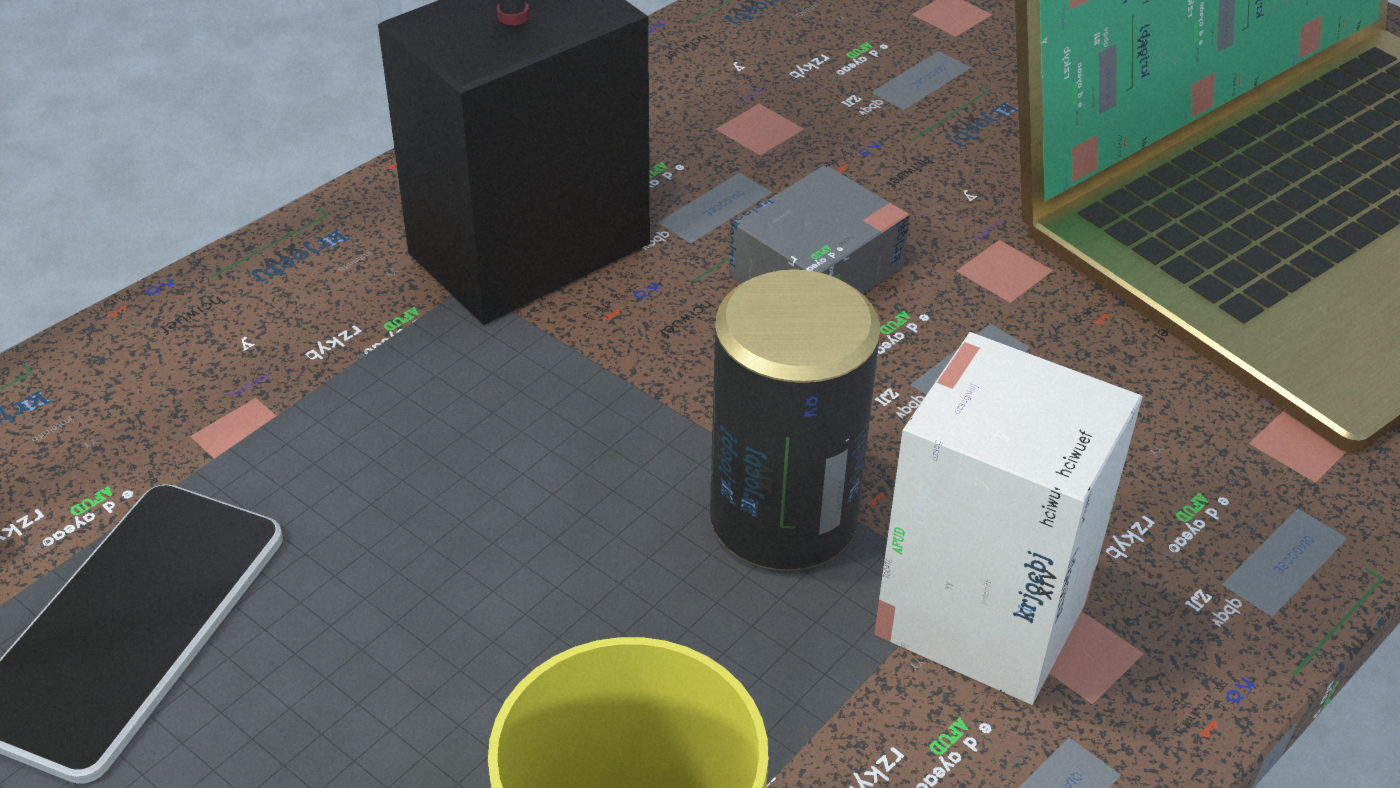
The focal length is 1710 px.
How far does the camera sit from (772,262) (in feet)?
2.810

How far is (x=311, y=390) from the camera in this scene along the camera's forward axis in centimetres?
82.5

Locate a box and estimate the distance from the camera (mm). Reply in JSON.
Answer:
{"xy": [1001, 513], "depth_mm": 638}

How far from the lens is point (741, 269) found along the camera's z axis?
0.879m

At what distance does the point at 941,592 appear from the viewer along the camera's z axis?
0.683m

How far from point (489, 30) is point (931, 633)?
341 millimetres

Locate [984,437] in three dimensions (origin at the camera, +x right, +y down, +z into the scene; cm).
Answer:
(10.5, 1.6, 63.4)

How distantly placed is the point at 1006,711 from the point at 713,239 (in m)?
0.323

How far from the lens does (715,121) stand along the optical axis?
98.8cm

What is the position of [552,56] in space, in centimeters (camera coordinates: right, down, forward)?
(-6.7, -15.4, 78.4)

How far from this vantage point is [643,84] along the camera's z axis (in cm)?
83.3

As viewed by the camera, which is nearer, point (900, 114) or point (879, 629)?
point (879, 629)

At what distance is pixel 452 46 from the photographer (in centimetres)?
78.4

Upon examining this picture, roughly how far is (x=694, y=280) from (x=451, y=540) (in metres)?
0.208

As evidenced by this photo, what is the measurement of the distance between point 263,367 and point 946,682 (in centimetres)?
36.4

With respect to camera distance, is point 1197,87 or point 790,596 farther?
point 1197,87

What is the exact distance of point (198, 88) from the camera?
2.063 m
